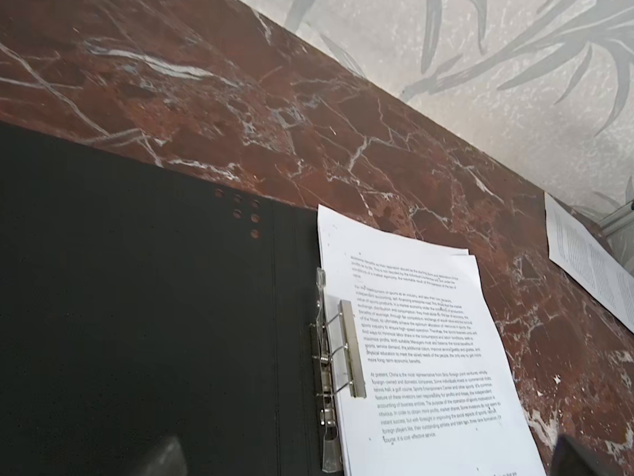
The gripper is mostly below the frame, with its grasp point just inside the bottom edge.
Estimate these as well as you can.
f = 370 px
**From the wrist camera view, how far is the folder from the fingertips?**
Something like 7.9 inches.

